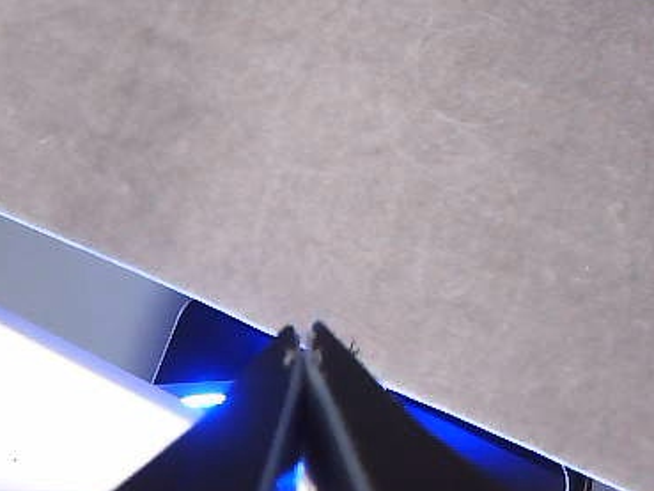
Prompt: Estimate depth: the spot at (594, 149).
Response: 12.5 inches

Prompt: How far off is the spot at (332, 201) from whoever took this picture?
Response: 13.7 inches

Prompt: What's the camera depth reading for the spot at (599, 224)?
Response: 12.4 inches

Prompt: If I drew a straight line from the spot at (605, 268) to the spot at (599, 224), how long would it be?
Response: 0.7 inches

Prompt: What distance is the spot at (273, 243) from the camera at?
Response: 14.0 inches

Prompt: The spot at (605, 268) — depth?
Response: 12.4 inches

